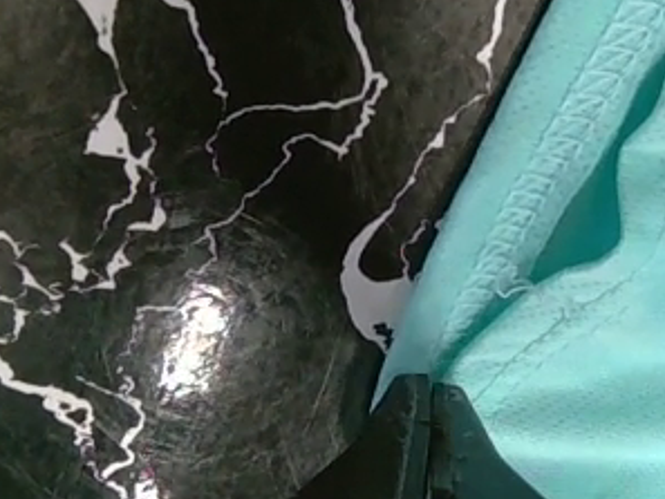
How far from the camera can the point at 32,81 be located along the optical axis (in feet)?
0.361

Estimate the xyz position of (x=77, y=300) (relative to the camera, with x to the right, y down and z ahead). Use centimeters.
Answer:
(-3.7, 0.8, 13.2)

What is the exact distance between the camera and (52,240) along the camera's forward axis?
12.5 centimetres

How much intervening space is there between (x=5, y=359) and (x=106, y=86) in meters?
0.049

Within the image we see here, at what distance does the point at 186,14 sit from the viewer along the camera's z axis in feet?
0.351

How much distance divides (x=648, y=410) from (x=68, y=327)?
107 mm

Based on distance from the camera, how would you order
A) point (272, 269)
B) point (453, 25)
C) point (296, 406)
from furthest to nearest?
point (296, 406) > point (272, 269) > point (453, 25)

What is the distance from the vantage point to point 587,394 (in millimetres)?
159

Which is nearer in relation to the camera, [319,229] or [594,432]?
[319,229]

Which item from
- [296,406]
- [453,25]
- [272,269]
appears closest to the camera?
[453,25]

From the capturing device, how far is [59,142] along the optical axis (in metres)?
0.115

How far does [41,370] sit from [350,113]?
0.209 ft

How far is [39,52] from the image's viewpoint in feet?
0.353

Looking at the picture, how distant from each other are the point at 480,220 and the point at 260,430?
0.057 meters

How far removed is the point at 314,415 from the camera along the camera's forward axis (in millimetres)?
157

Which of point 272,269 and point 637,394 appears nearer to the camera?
point 272,269

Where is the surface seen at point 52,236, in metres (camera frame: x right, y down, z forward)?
(-0.038, -0.002, 0.124)

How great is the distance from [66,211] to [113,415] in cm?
4.2

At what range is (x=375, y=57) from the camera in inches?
4.48

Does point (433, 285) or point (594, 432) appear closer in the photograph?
point (433, 285)

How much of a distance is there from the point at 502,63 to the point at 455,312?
4.4 cm

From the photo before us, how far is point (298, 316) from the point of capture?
14.1 centimetres

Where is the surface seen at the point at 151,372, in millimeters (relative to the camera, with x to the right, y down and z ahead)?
(-29, 20, 144)
